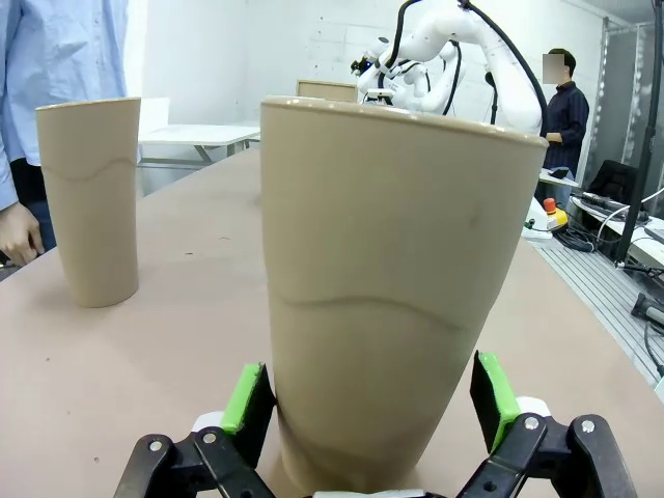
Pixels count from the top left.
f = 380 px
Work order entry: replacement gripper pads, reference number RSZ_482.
- Say which is nearer to the lens: the surface at (537, 432) or the surface at (357, 352). Use a full sentence.
- Of the surface at (537, 432) and the surface at (357, 352), the one in front from the camera's view is the surface at (537, 432).
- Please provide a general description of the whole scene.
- A gripper with green-tipped fingers is positioned around a tan cup on a light brown surface, and a similar cup stands to the left. White robotic arms with black cables are visible in the background. One person in a light blue shirt stands at the left, and another person in dark clothing stands farther away at the right.
- Distance between the tan cup located at (388, 280) and the surface at (468, 250) please
Use a full sentence.
- The Euclidean distance from the tan cup located at (388, 280) to the surface at (468, 250) measures 2 centimetres.
- What's the length of the vector from the surface at (537, 432) to the surface at (357, 352)? Use a full sentence.
- The distance separating the surface at (537, 432) and the surface at (357, 352) is roughly 5 centimetres.
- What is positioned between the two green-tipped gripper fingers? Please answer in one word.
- Cup
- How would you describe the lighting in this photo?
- Bright indoor lighting
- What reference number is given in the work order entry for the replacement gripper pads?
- The reference number given for the replacement gripper pads is RSZ_482.
